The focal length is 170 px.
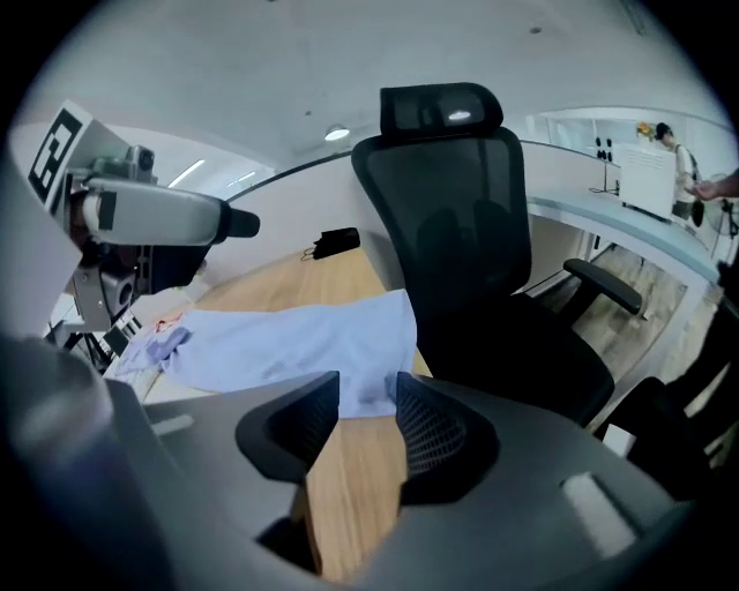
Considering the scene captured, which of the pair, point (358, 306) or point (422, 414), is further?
point (358, 306)

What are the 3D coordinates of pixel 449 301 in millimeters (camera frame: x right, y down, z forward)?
(253, 41, 519)

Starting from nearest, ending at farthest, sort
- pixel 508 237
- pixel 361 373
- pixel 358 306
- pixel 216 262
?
1. pixel 361 373
2. pixel 358 306
3. pixel 508 237
4. pixel 216 262

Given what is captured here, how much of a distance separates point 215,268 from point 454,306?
84.4cm

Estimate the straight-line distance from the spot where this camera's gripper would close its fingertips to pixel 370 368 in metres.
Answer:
0.031

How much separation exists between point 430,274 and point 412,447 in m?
0.448

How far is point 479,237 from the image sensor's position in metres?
0.439

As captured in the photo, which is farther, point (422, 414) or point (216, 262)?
point (216, 262)

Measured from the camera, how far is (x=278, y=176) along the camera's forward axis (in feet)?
1.423

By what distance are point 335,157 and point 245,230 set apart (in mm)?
488

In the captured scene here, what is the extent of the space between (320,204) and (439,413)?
22.49 inches

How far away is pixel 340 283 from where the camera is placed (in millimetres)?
278

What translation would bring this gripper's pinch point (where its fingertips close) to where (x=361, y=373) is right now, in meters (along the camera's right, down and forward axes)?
(0.001, 0.016, 0.028)

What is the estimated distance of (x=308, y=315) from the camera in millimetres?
206

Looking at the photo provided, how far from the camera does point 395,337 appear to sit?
153 mm

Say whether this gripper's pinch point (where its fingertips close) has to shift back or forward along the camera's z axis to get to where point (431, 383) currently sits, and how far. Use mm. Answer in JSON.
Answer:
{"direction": "back", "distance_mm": 29}

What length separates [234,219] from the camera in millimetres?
92

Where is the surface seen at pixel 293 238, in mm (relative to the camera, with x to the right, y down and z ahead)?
(-247, -166, 536)

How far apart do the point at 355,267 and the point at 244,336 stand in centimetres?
21.4

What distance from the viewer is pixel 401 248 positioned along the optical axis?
1.492ft

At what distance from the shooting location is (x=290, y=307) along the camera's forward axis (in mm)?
254

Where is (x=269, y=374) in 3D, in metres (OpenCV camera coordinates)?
(-0.102, 0.088, 0.155)

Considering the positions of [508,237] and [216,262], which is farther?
[216,262]

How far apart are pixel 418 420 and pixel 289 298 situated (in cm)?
26.6

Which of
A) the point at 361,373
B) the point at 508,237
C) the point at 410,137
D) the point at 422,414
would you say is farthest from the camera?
the point at 508,237

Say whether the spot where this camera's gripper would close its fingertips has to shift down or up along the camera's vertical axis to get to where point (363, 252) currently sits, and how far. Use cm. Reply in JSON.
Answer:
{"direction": "up", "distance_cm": 13.4}

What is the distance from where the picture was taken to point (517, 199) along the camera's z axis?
395mm
